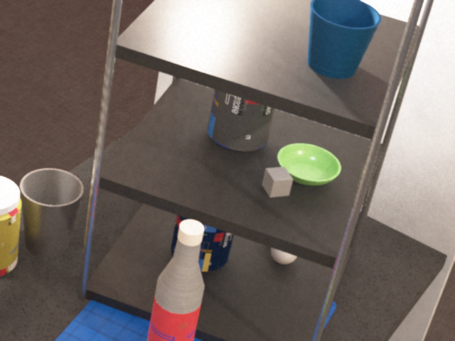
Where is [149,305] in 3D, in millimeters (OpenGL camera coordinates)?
(-109, -188, -1455)

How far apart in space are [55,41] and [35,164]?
2.268 feet

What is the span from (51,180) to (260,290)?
0.35 m

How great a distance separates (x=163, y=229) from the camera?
1.60 meters

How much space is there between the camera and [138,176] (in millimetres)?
1362

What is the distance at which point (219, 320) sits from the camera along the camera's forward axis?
1.45 metres

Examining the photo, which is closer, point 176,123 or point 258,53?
point 258,53

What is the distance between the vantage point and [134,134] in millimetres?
1439

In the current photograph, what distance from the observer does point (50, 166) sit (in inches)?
112.18

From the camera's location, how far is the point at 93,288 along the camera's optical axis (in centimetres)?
146.3

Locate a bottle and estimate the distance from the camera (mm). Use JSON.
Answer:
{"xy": [179, 289], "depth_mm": 1290}

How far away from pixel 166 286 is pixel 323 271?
35.9 cm

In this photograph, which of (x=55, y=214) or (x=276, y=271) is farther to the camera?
(x=276, y=271)

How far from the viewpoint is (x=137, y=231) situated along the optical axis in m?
1.58

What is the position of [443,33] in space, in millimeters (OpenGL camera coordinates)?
(317, 202, -1531)

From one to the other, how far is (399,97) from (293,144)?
0.17 metres

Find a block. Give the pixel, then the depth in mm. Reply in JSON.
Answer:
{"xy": [277, 182], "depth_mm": 1361}

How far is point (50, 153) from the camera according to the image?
2.90 m
